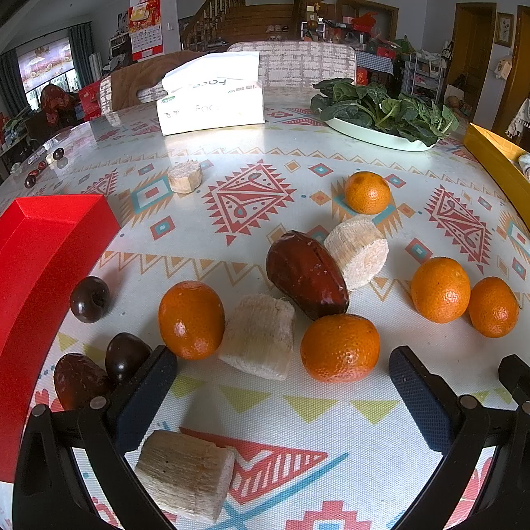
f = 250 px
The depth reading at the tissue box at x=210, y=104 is twenty-four centimetres.
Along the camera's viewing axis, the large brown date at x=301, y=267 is eleven centimetres out.
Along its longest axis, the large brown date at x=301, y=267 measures five centimetres.
